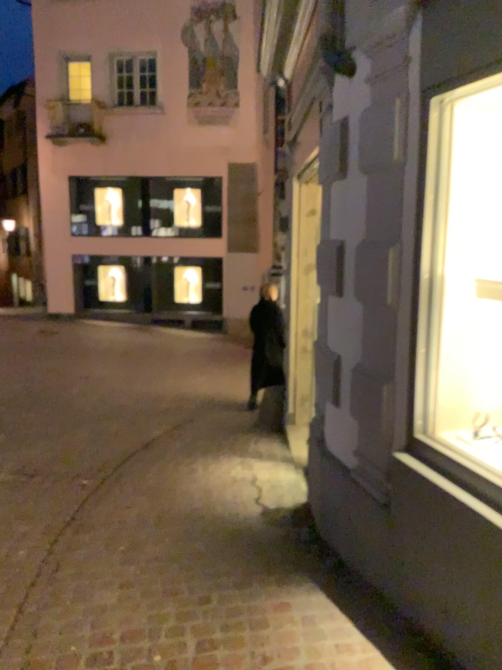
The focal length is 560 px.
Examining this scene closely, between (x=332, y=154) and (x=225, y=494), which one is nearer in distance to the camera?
(x=332, y=154)

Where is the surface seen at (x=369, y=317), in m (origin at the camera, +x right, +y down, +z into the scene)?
(0.51, -0.05, 2.42)

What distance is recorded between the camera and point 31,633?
85.4 inches

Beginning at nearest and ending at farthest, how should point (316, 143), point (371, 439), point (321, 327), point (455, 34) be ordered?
point (455, 34) → point (371, 439) → point (321, 327) → point (316, 143)

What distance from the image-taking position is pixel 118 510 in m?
3.39

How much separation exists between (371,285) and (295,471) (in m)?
2.32

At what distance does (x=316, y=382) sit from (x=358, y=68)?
1.47m

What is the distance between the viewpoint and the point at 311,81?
349 centimetres

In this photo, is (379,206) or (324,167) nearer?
(379,206)

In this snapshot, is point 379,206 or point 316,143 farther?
point 316,143

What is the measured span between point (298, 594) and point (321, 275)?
1463mm

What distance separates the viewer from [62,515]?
10.8 ft

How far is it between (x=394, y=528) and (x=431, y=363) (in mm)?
665

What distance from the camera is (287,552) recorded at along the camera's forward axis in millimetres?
2799

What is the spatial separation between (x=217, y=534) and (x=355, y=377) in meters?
1.20

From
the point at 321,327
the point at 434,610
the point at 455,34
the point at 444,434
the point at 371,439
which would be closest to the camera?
the point at 455,34

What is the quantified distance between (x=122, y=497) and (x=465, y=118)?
2.91 m

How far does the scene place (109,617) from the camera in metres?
2.25

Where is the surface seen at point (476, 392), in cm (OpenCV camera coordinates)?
(92, 26, 228)

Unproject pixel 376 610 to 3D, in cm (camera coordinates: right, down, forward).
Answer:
(50, 112, 224)

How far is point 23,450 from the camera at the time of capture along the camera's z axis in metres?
4.55

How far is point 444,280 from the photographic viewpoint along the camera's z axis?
7.23ft

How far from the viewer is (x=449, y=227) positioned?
2172 millimetres
